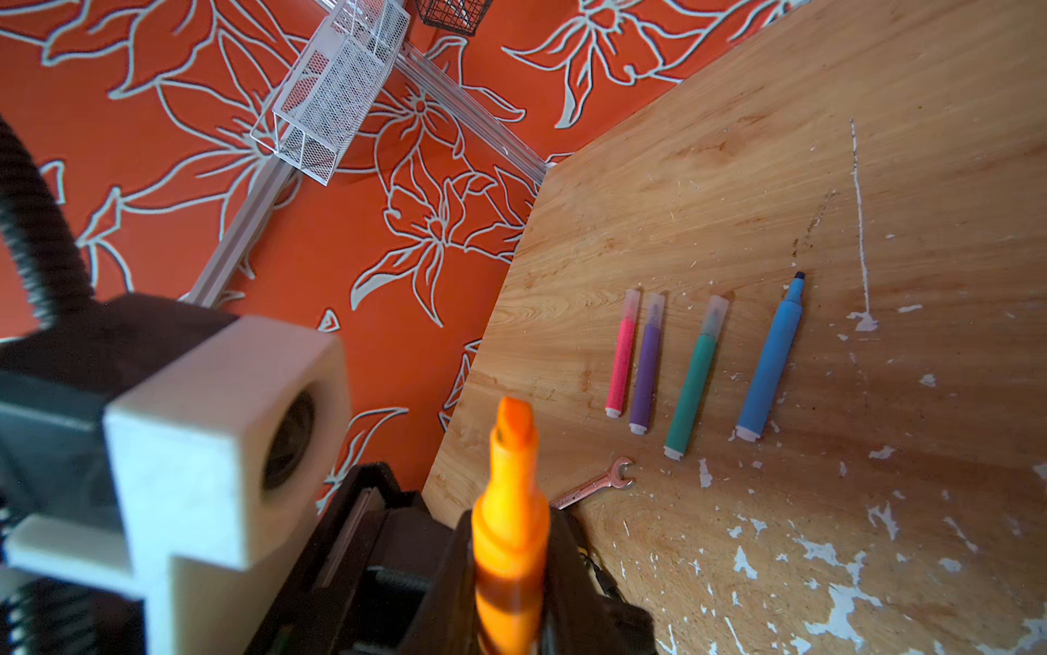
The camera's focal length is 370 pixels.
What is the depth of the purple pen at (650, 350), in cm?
35.2
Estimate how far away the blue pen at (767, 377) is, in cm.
25.6
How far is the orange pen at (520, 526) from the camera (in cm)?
7.1
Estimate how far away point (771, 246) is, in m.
0.309
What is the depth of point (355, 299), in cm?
65.0
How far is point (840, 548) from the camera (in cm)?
20.1
